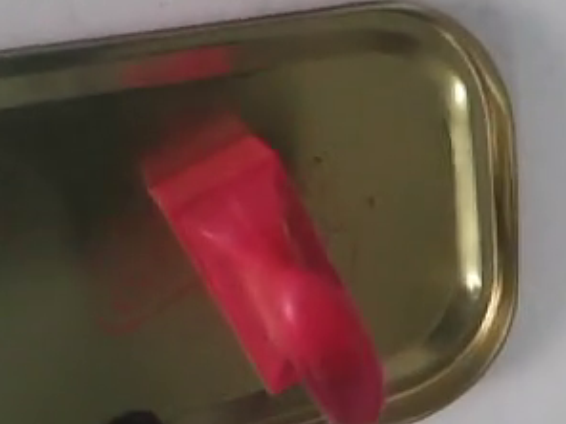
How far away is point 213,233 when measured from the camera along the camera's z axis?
15.7 centimetres

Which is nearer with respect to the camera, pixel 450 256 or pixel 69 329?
pixel 69 329

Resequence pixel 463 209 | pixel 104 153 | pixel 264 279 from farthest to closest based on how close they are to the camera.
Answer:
pixel 463 209 > pixel 104 153 > pixel 264 279

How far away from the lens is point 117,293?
0.177 metres

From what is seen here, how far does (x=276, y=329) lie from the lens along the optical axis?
0.464 ft

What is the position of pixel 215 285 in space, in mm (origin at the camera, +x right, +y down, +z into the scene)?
(-12, 13, 167)

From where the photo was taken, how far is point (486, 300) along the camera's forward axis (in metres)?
0.196

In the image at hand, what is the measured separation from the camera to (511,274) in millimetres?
194

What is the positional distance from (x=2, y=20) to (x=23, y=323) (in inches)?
2.09

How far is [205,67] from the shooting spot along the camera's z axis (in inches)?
6.72

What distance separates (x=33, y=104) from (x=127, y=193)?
2.2cm

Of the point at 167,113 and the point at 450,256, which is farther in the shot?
the point at 450,256

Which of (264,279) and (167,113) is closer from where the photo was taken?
(264,279)

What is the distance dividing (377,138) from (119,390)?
6.9 cm

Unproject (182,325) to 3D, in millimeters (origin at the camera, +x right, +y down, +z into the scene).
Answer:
(-19, 22, 182)

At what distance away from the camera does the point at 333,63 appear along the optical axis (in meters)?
0.178

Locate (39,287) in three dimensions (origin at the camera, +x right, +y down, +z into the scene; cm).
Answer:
(-4.3, 1.4, 17.2)

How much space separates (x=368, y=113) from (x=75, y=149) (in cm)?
5.5

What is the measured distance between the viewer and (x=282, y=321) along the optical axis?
139 mm

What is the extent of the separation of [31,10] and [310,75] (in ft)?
0.163

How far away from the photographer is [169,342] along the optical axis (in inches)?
7.17

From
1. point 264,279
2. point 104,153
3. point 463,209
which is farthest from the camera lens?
point 463,209
